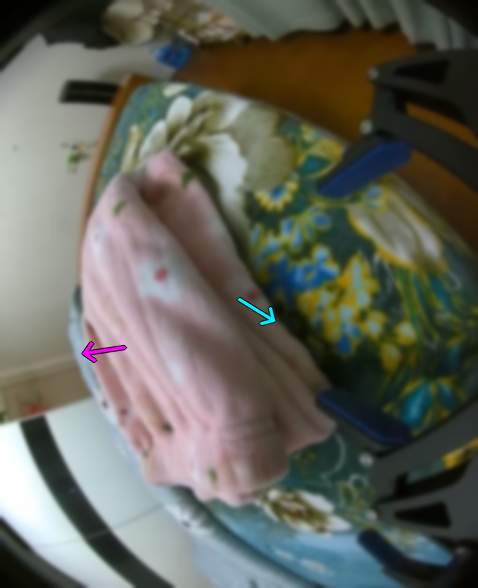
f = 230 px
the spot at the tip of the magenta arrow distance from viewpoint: 21 inches
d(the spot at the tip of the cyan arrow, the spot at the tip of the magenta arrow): 27 inches
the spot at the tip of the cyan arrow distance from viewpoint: 6 inches
